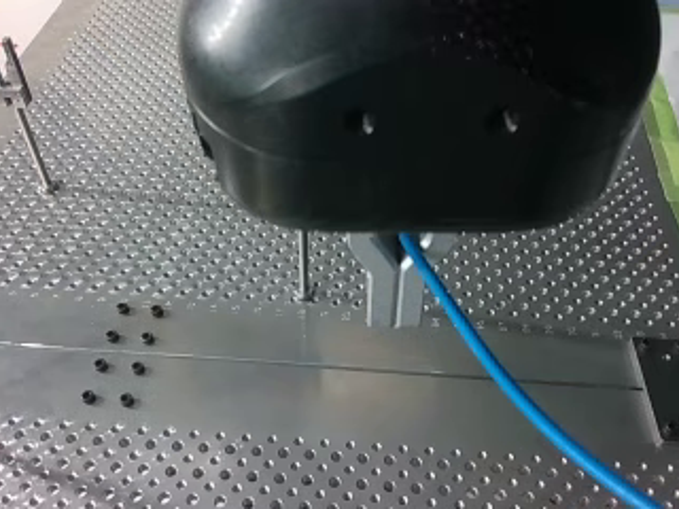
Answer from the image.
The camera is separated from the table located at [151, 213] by 26.0 in.
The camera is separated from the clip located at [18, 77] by 23.1 in.
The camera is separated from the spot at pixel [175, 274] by 23.8 in.
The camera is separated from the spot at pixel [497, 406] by 20.3 in.
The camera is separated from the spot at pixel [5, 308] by 22.5 in.
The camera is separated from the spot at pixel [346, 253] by 24.8 in.
